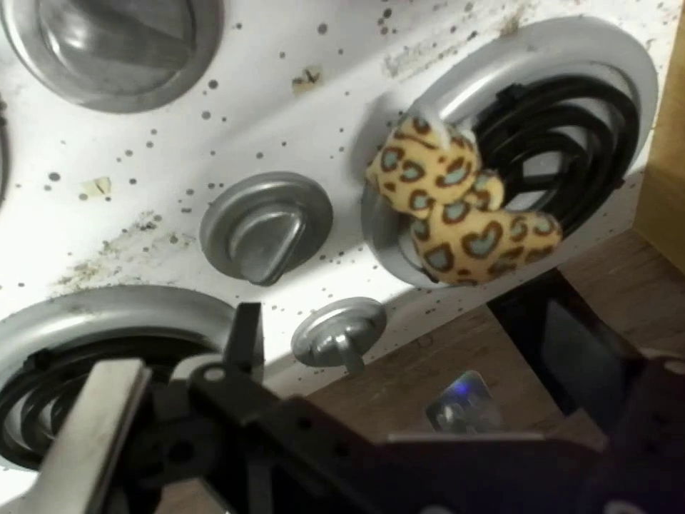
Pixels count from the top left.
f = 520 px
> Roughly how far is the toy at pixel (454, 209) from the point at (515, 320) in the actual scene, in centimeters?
~16.7 centimeters
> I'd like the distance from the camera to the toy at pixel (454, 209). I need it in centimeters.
~16.5 centimeters
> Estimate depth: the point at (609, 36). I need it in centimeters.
~19.1 centimeters
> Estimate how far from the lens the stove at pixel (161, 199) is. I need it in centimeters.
~18.1 centimeters
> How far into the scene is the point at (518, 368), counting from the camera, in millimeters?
~299 millimeters
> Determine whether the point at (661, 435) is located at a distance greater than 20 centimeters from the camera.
no
